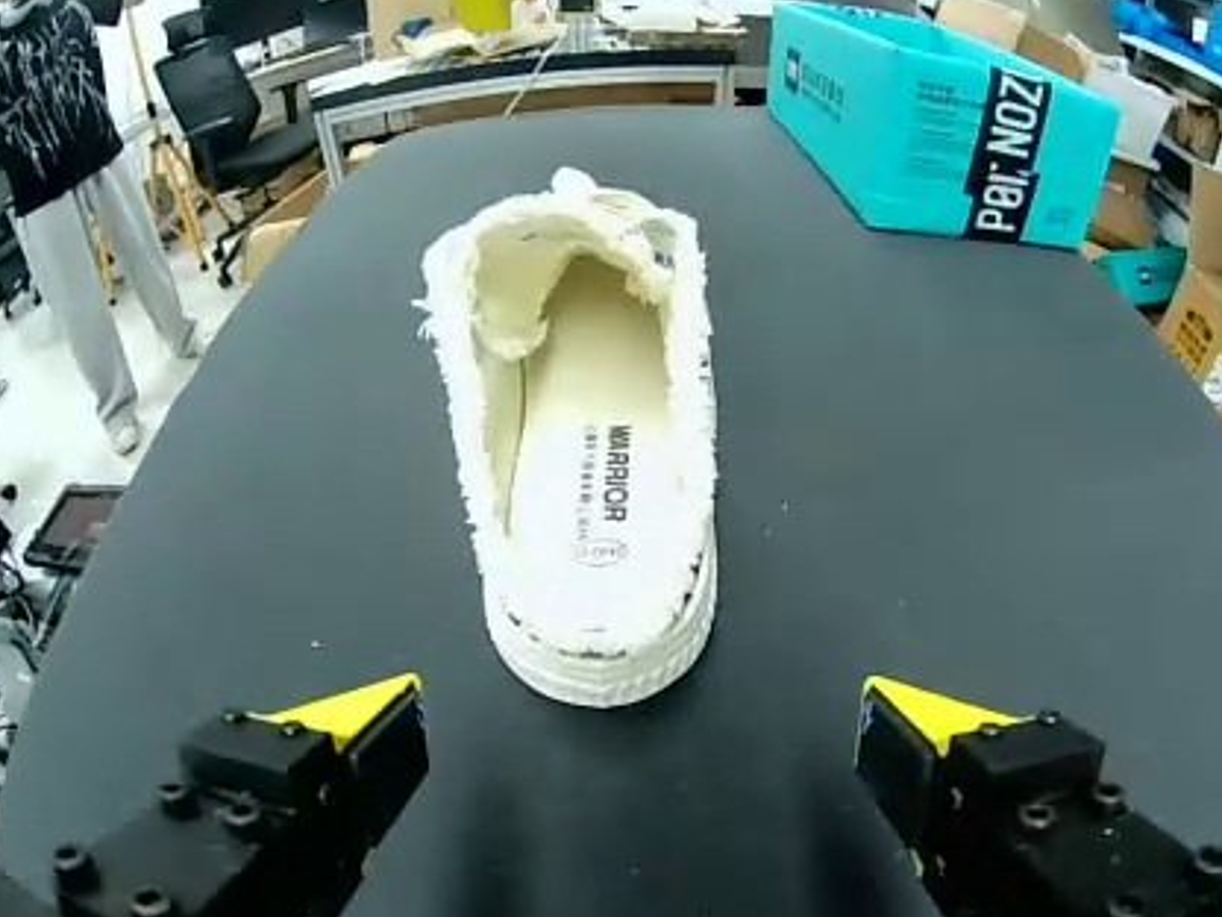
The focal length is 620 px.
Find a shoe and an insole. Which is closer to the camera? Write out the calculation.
Shoe: pixel (615, 612), depth ≈ 17.2 cm
Insole: pixel (588, 492), depth ≈ 22.5 cm
Depths: 17.2 < 22.5
Closer to the camera: shoe
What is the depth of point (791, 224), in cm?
42.8
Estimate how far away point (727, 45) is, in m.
1.176
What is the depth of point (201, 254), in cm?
226.4
